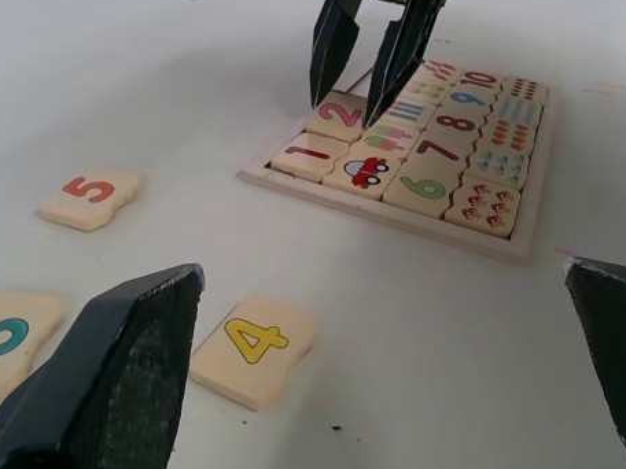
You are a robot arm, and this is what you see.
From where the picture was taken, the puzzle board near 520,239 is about twenty-two centimetres away.
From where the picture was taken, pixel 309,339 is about seventeen centimetres away.
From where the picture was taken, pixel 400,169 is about twenty-five centimetres away.
